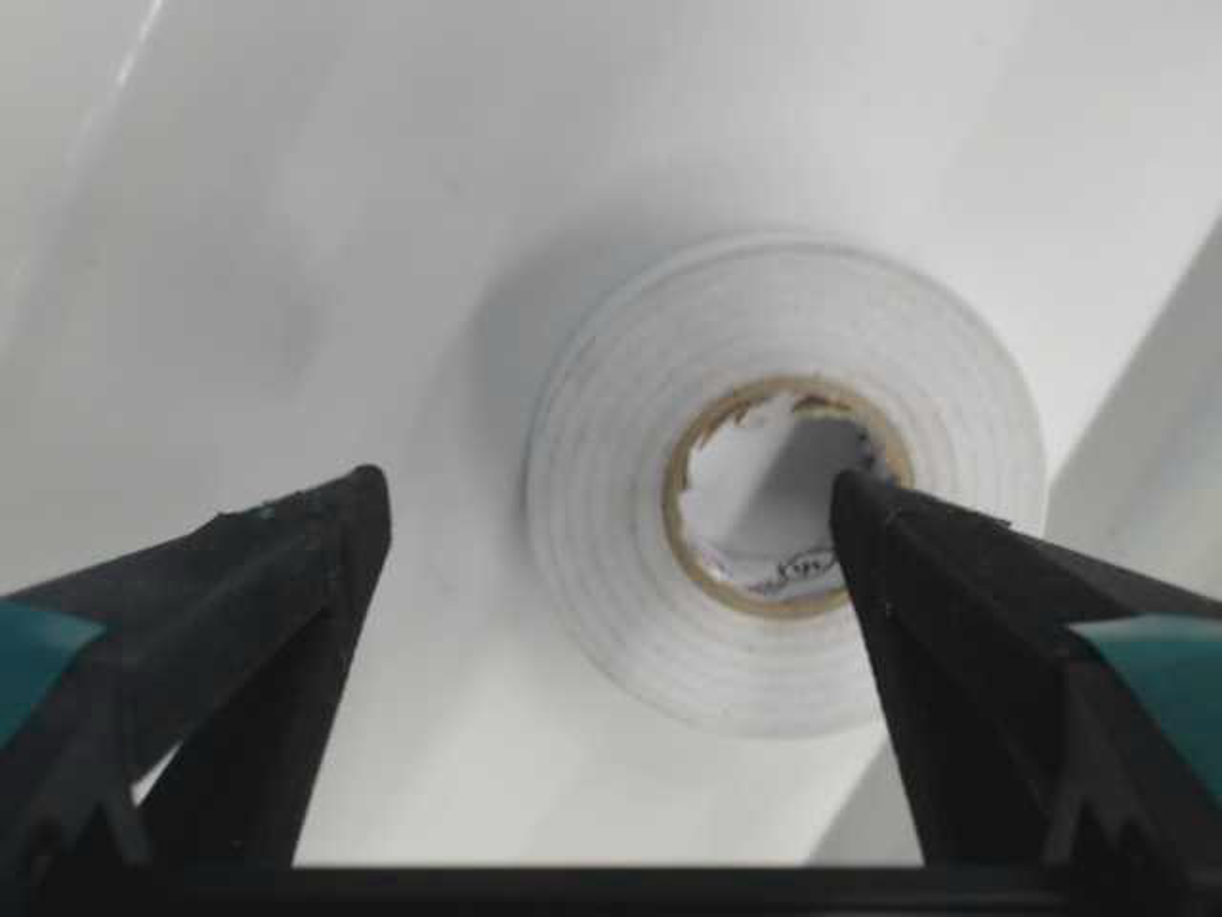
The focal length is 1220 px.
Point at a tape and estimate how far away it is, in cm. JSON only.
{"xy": [808, 354], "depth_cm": 18.8}
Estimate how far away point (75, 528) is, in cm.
19.1
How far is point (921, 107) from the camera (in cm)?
18.1
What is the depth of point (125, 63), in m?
0.177
